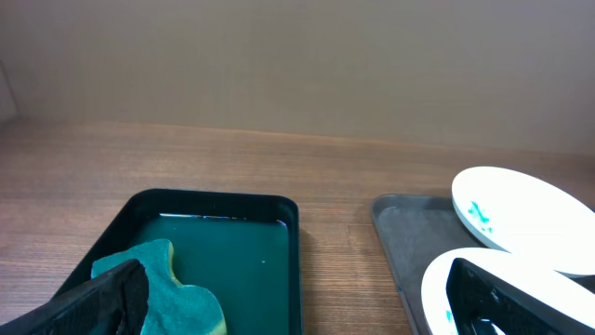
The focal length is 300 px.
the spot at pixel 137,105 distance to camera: 57.5 cm
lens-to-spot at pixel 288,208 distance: 34.6 cm
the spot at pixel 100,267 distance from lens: 25.4 cm
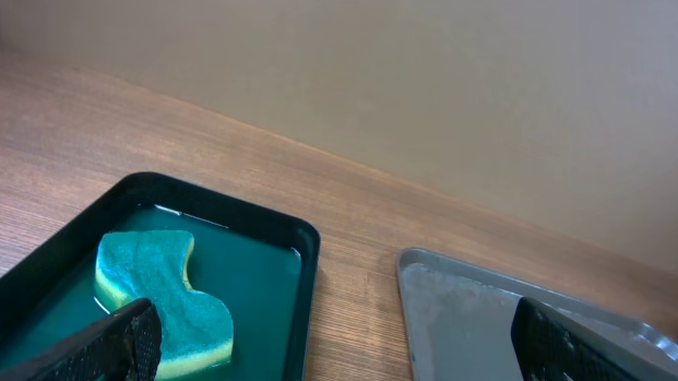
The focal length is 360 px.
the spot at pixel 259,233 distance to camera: 35.4 cm
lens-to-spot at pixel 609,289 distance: 56.0 cm
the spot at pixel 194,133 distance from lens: 50.4 cm
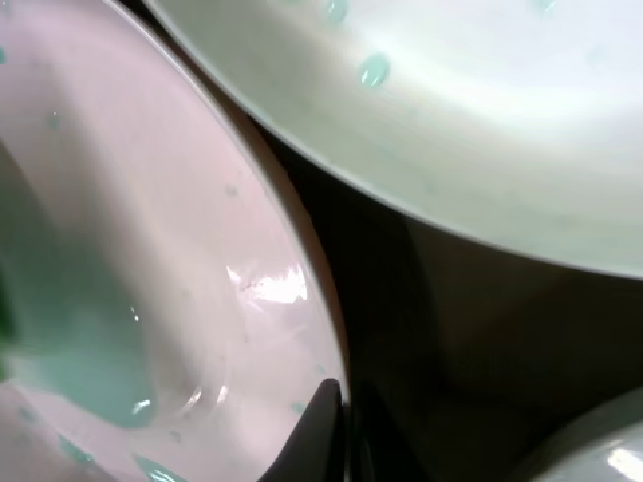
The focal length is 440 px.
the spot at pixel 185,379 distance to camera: 12.8 cm
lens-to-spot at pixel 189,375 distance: 12.7 cm
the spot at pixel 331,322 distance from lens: 9.3 cm
